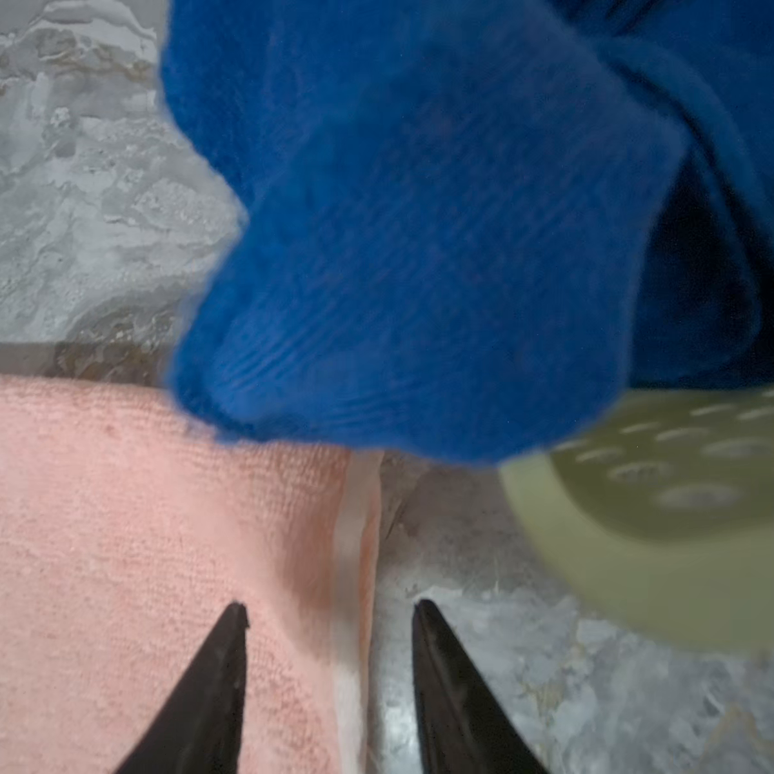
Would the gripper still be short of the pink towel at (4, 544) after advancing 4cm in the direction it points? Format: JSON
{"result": true}
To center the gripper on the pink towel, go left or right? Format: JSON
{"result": "left"}
